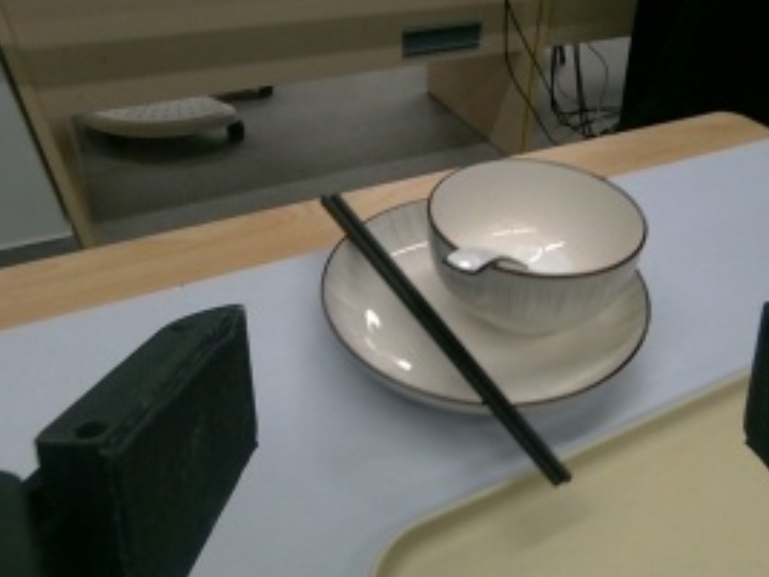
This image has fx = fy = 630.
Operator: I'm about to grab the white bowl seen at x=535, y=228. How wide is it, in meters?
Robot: 0.107 meters.
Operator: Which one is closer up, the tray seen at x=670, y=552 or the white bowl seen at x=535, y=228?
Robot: The tray.
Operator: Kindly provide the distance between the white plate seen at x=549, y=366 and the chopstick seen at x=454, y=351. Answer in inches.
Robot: 2.7 inches.
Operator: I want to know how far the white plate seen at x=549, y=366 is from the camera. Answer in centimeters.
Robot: 33.1 centimeters.
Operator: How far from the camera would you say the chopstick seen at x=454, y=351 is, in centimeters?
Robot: 28.7 centimeters.
